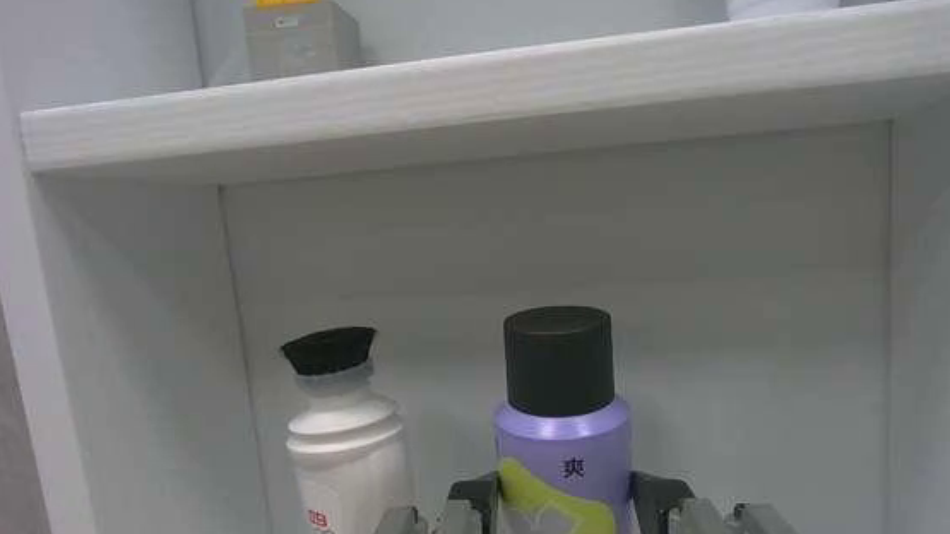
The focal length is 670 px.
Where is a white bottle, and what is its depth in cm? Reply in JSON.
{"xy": [343, 469], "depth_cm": 21.1}
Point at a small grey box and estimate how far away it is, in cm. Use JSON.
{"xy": [300, 35], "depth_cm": 22.4}
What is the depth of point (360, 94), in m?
0.17
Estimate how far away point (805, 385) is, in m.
0.25
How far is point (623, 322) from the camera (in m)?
0.26
